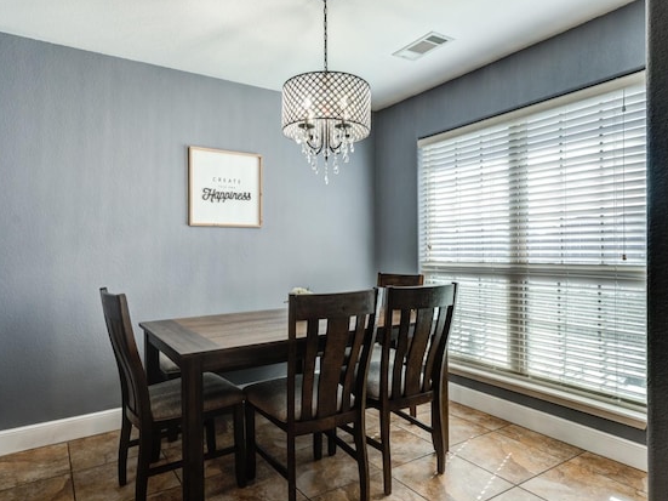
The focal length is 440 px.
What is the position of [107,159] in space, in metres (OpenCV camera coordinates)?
(-1.51, -0.60, 2.84)

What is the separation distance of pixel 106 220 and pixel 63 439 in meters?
1.40

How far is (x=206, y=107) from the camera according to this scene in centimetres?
323

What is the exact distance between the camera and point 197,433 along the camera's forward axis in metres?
1.77

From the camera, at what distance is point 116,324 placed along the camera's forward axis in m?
1.82

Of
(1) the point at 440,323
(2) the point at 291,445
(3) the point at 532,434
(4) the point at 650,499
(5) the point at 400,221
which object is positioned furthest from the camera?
(5) the point at 400,221

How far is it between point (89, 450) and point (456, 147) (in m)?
3.24

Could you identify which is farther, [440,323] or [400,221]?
[400,221]

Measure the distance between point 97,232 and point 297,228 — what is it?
4.99 feet

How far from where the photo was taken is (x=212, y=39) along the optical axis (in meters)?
2.69

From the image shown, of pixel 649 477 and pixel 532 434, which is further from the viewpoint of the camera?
pixel 532 434

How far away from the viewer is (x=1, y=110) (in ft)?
8.25

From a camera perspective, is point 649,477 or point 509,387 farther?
point 509,387

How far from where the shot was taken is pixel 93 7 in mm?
2302

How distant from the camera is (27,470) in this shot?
2.30 m

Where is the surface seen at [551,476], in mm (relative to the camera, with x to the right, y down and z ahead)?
(1118, 1164, 2300)

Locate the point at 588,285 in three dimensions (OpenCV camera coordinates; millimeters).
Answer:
(1494, 206, 2630)

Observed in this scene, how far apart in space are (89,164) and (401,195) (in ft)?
8.05

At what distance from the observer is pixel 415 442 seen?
105 inches

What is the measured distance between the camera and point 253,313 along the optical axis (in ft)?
9.20

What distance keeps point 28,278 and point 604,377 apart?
3.43 m

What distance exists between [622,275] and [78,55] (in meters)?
3.54

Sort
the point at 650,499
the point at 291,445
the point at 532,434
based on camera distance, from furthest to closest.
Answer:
the point at 532,434, the point at 291,445, the point at 650,499
